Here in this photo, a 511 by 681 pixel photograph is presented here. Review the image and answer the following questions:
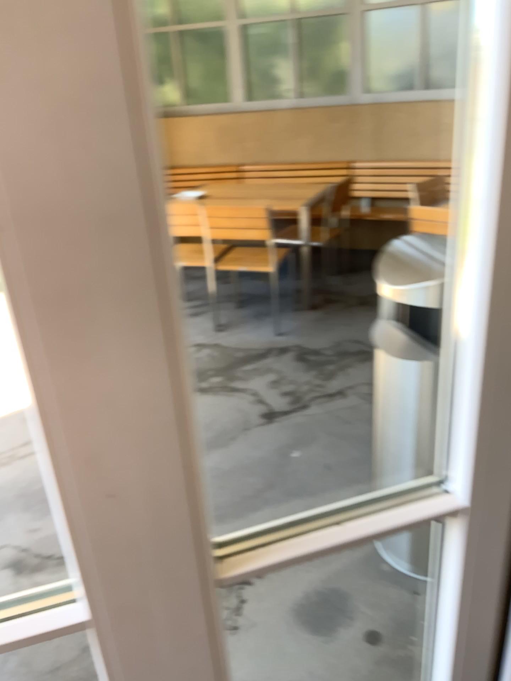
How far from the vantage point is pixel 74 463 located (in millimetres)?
606

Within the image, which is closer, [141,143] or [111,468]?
[141,143]

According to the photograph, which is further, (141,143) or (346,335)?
(346,335)

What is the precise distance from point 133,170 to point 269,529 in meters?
0.51

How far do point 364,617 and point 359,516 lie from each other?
114 centimetres

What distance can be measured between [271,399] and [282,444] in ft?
1.42

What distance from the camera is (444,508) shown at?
81 cm

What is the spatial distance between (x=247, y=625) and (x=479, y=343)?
1339 mm

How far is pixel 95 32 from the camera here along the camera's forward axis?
1.57 feet

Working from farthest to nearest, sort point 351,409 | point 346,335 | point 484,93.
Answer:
point 346,335 > point 351,409 > point 484,93

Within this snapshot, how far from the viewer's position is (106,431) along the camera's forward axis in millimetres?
600

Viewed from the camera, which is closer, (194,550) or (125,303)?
(125,303)

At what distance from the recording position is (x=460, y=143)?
0.64 meters

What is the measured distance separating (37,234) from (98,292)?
7 cm

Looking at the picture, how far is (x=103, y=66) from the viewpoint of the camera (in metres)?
0.49

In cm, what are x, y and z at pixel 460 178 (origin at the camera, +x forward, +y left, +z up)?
(66, -24, 18)

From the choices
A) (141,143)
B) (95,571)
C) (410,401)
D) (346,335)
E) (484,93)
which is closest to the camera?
(141,143)

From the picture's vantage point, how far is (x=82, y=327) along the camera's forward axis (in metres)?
0.55

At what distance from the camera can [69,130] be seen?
493mm

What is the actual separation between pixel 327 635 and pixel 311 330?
226 centimetres

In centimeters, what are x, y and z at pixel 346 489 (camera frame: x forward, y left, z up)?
(136, -22, -37)

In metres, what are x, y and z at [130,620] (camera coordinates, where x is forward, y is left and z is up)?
(0.71, 0.15, -0.36)

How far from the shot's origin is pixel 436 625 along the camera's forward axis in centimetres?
94
